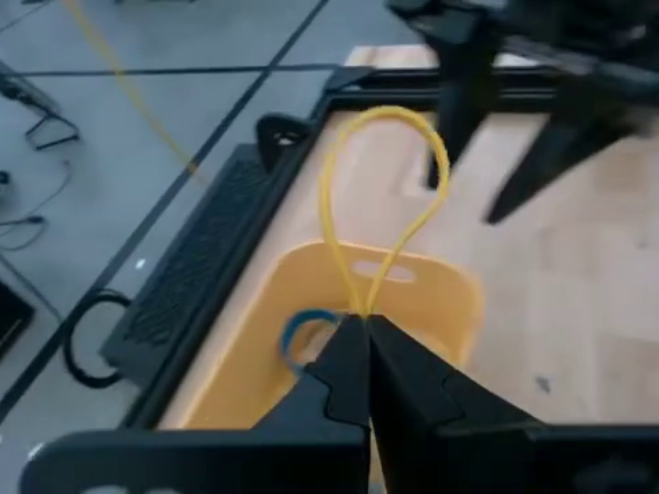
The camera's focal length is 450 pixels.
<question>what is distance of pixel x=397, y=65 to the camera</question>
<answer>about 62.1 centimeters</answer>
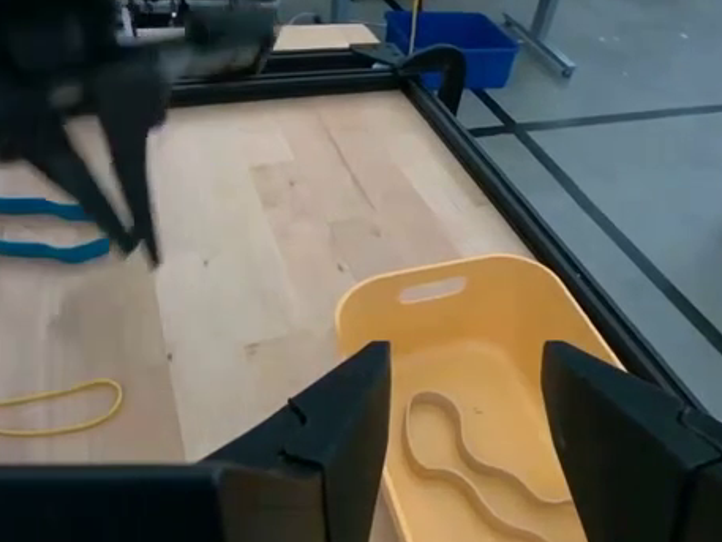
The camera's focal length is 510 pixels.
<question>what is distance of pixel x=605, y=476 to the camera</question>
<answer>about 7.4 centimeters</answer>
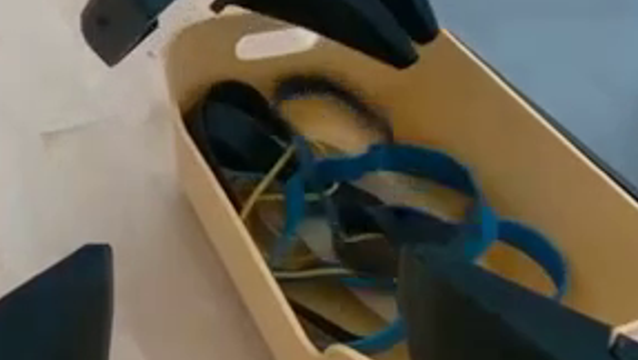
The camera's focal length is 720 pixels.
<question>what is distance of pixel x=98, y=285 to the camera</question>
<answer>about 9.0 centimeters</answer>
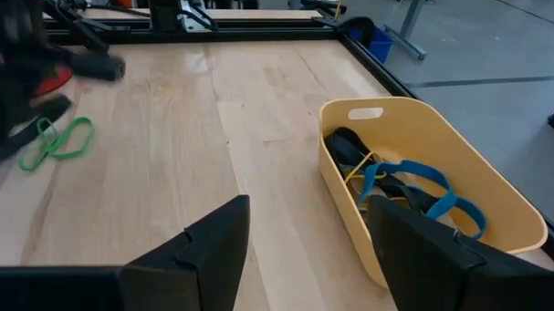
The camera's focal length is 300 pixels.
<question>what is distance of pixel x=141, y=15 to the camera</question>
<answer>about 61.8 centimeters</answer>
